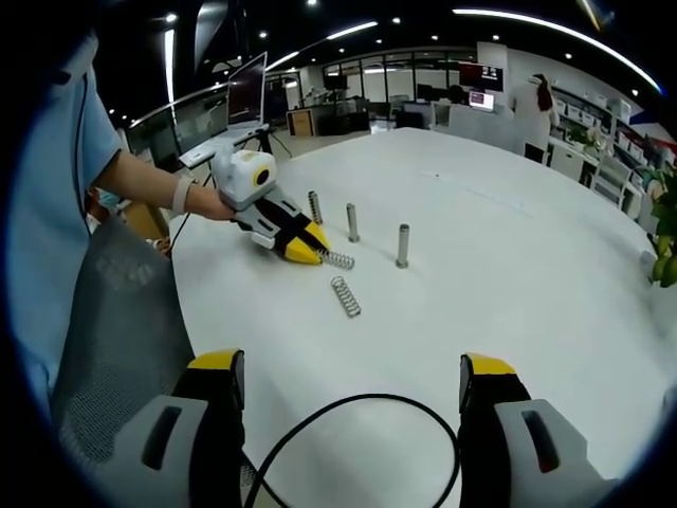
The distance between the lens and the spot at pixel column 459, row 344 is 19.0 cm.
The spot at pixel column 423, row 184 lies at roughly 45.8 cm from the camera.
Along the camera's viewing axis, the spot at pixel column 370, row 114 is 460.4 cm out.
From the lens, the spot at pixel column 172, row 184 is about 24.5 cm away.
